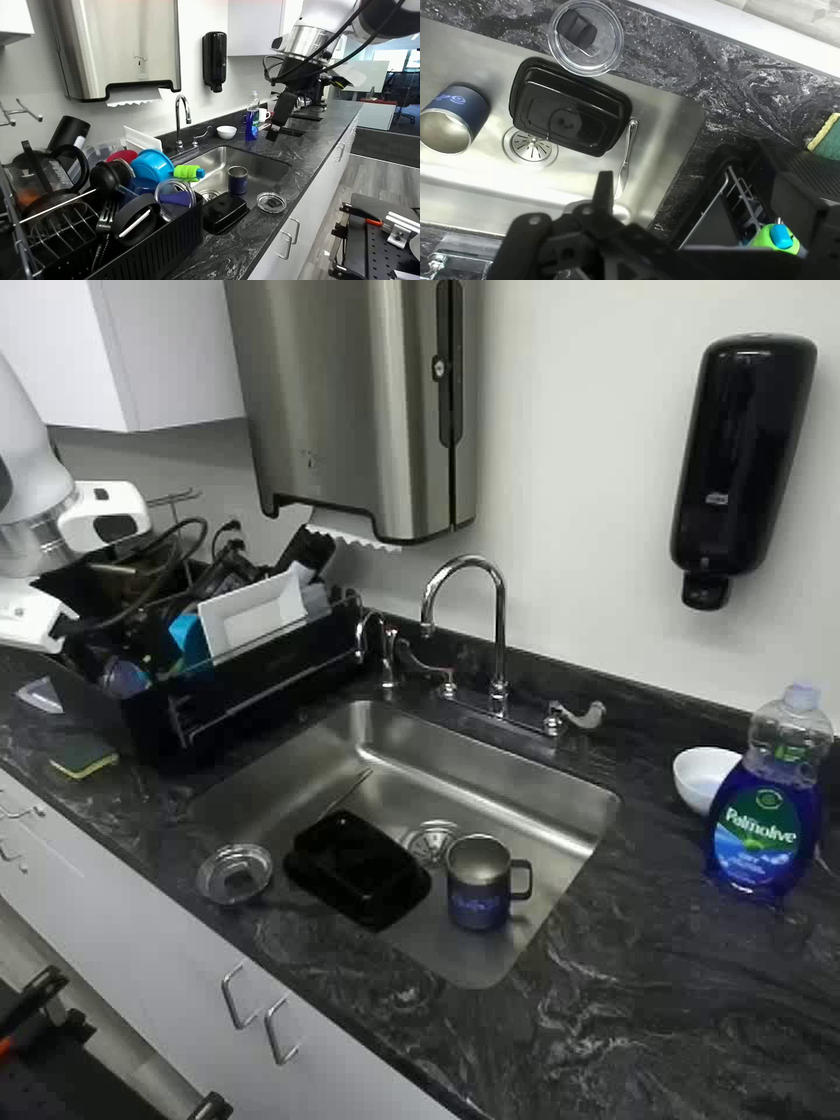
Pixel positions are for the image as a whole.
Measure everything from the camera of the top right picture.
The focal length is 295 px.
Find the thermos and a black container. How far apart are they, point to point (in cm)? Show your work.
Thermos: at (457, 112), depth ≈ 49.9 cm
Black container: at (568, 110), depth ≈ 54.0 cm
Offset across the image ≈ 17.7 cm
Depth offset = 54.0 - 49.9 = 4.1 cm
Straight-line distance = √(offset across the image² + depth offset²) = √(17.7² + 4.1²) = 18.2 cm
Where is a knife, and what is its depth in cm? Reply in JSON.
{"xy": [624, 169], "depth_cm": 68.9}
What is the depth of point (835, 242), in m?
0.090
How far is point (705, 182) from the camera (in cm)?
53.1
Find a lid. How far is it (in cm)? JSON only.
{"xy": [586, 38], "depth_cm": 36.3}
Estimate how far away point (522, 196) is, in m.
0.739
